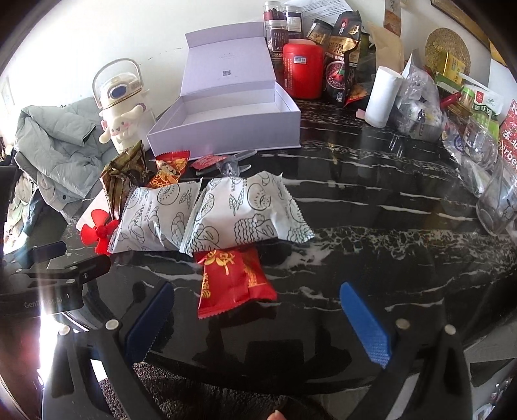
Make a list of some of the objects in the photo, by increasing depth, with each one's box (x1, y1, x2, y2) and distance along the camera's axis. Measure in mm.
- red snack packet: [195, 247, 277, 319]; 131 mm
- white patterned snack packet: [180, 172, 314, 255]; 153 mm
- white patterned snack packet: [108, 182, 201, 253]; 159 mm
- red toy propeller: [80, 209, 119, 256]; 179 mm
- brown foil snack packet: [100, 141, 153, 220]; 198 mm
- white cartoon water bottle: [92, 58, 156, 153]; 203 mm
- red snack packet: [191, 154, 227, 170]; 225 mm
- white paper roll: [365, 66, 404, 128]; 236 mm
- red snack packet: [147, 151, 190, 189]; 242 mm
- red plastic jar: [283, 42, 325, 99]; 347 mm
- lavender cardboard box: [147, 22, 301, 158]; 400 mm

